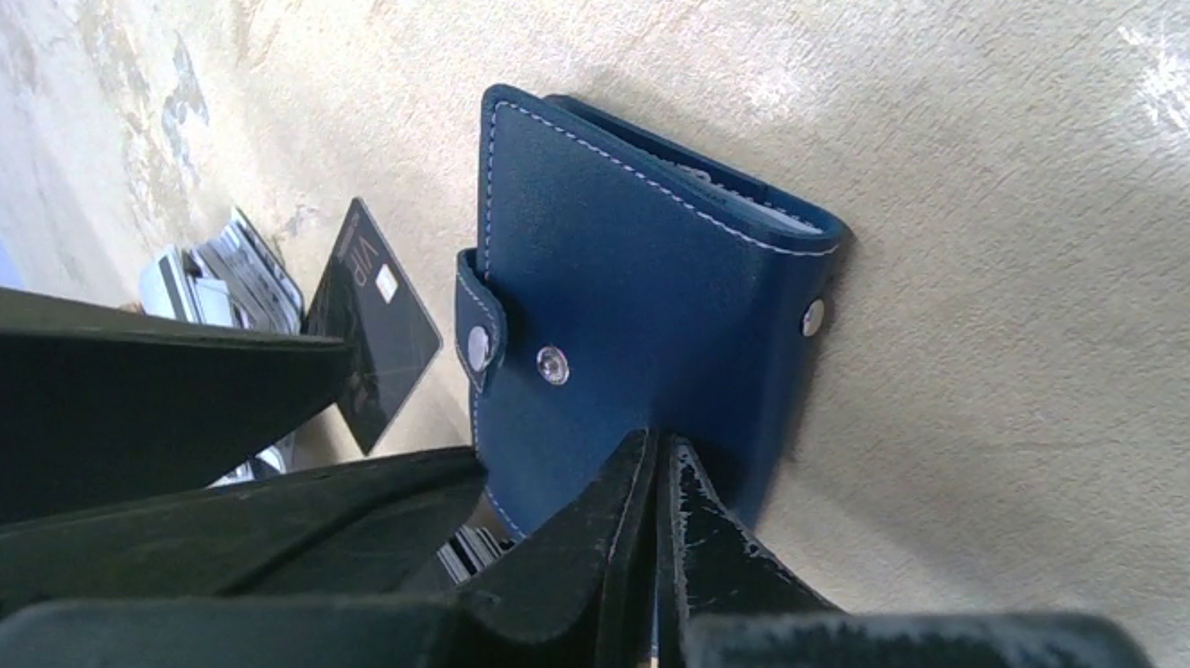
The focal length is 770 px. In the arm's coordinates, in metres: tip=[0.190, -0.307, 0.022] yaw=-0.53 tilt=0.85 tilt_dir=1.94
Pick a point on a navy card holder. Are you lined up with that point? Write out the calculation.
Navy card holder: at (643, 272)
Where the gripper would land if lowered straight down: (711, 427)
Gap right in the picture ≈ -0.005 m
Gap up in the picture ≈ 0.036 m
Picture right, in the arm's axes = (cos(yaw), sin(yaw)) = (cos(-0.53), sin(-0.53)) = (0.863, -0.506)
Picture up, in the arm's axes = (-sin(yaw), cos(yaw)) = (0.506, 0.863)
Move = gap right * picture right + gap up * picture up = -0.005 * (0.863, -0.506) + 0.036 * (0.506, 0.863) = (0.014, 0.034) m
New position = tip + move = (0.190, -0.307) + (0.014, 0.034) = (0.204, -0.273) m
Length of the move = sqrt(0.014^2 + 0.034^2) = 0.037 m
Lined up (within 0.02 m)? 0.037 >= 0.02, so no
